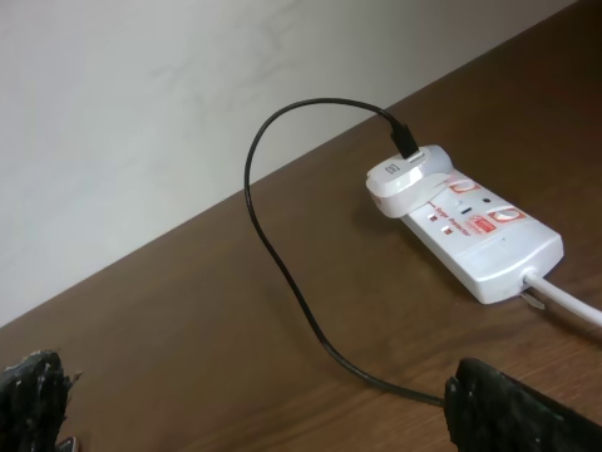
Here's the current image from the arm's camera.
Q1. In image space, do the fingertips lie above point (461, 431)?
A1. Yes.

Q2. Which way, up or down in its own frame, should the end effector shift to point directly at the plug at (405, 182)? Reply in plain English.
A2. In the gripper frame, pointing straight at the plug at (405, 182) requires the gripper to move down.

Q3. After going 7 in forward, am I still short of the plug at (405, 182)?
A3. yes

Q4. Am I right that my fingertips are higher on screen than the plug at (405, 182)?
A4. No.

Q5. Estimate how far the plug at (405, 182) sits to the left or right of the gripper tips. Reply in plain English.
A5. The arm's lateral step to align the jaws with the plug at (405, 182) is 4.8 in right.

